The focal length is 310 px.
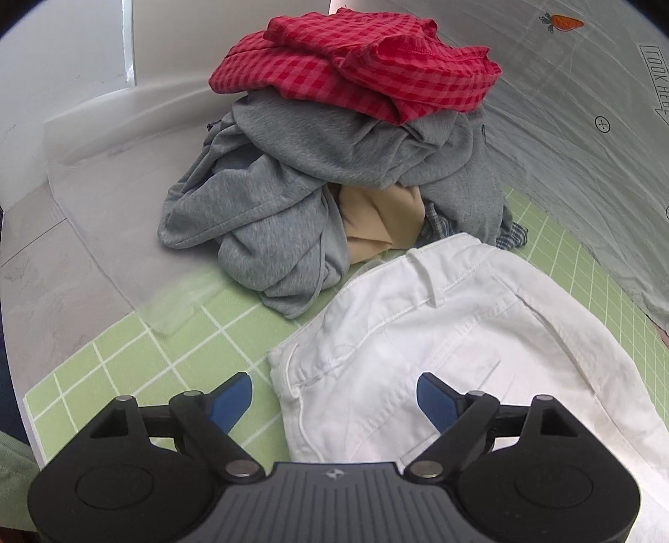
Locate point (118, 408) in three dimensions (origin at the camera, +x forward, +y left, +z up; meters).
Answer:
(0.077, 0.066, -0.033)

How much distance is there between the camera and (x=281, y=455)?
176 millimetres

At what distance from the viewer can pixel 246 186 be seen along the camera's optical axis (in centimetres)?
21.7

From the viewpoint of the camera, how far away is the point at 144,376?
188mm

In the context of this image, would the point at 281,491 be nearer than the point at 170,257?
Yes

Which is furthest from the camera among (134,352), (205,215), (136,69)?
(136,69)

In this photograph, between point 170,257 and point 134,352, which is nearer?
point 134,352

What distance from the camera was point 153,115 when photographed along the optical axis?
34.9cm

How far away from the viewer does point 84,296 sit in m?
0.21

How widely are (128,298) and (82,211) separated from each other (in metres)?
0.17

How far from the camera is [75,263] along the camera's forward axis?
23.0 centimetres

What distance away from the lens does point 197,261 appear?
0.821ft

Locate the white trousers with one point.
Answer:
(439,326)

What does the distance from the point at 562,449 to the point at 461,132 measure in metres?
0.30

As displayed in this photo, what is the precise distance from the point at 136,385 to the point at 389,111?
0.27m

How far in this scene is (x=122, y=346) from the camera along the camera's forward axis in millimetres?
197

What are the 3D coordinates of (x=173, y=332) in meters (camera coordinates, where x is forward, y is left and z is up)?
(0.211, 0.118, -0.022)

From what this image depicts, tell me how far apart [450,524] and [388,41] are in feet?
0.73
